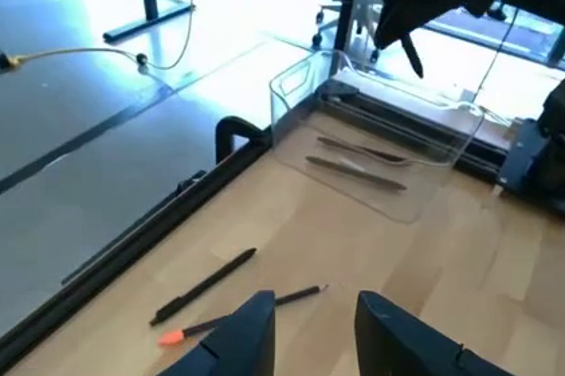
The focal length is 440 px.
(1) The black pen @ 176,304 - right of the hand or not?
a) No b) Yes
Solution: a
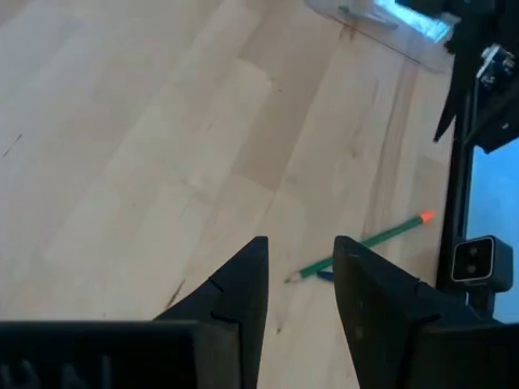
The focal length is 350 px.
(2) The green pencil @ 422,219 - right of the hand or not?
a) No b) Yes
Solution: b
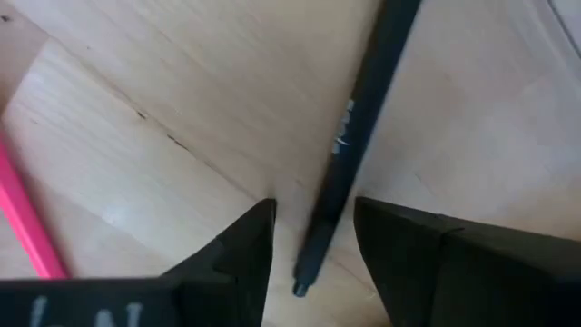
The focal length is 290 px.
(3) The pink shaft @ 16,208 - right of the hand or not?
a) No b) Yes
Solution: a
